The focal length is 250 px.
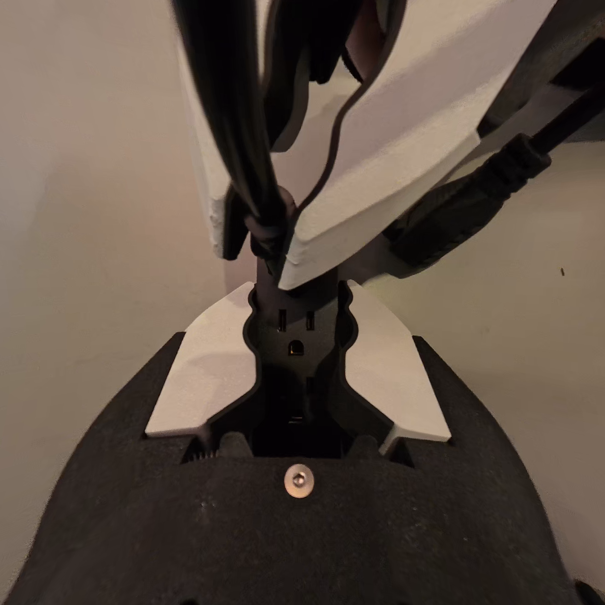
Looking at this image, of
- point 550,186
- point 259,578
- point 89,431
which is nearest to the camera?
point 259,578

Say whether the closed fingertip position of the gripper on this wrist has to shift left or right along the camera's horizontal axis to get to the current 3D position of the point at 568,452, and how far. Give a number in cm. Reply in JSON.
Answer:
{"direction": "right", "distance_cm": 13.6}

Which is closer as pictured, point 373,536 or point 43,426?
point 373,536

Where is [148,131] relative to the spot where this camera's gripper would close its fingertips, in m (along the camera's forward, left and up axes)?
(0.022, 0.100, 0.103)

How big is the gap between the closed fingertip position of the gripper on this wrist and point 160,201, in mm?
103

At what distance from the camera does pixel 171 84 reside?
0.564 feet

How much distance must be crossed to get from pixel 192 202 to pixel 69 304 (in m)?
0.091

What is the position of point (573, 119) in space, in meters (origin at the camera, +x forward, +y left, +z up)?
(0.082, -0.088, 0.059)

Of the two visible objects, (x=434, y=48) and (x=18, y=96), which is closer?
(x=434, y=48)

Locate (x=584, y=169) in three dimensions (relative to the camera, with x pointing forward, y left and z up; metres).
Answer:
(0.158, -0.176, 0.083)

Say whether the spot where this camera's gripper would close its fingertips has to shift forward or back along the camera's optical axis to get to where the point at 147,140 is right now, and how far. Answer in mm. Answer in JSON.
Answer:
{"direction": "forward", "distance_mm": 21}

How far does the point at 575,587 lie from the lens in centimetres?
11.6

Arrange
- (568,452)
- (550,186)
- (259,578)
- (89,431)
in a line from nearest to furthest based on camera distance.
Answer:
(259,578)
(89,431)
(568,452)
(550,186)

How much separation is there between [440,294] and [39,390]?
8.93 inches

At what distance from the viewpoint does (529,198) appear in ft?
0.510

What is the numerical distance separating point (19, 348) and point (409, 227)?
0.220 metres

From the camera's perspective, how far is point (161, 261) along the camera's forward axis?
0.150 meters

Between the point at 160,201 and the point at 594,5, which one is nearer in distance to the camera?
the point at 594,5

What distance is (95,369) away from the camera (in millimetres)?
139

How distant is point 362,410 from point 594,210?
200 millimetres

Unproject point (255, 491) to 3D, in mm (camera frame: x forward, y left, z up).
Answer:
(47, 9, -35)

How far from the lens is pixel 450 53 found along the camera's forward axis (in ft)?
0.145

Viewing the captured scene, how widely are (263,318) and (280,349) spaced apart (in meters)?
0.016

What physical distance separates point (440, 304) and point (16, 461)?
9.43 inches

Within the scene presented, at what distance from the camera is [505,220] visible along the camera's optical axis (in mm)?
153

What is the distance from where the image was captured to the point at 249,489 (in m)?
0.048

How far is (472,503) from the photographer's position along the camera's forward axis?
0.050m
